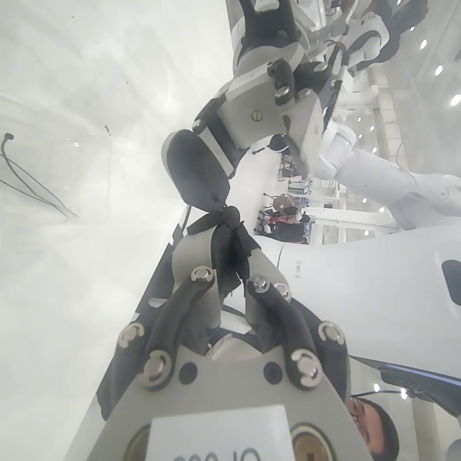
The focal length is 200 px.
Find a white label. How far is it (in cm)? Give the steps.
Pixel: (253, 437)
Opposite edges: (149, 436), (290, 436)
Size in pixels = 290 - 149 = 141 px
True size ≈ 3.3 cm
Distance from the camera = focal length × true size / size in pixels = 200 × 3.3 / 141 = 4.7 cm
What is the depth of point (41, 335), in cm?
21.5
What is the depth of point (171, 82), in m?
0.355
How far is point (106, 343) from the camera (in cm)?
29.8
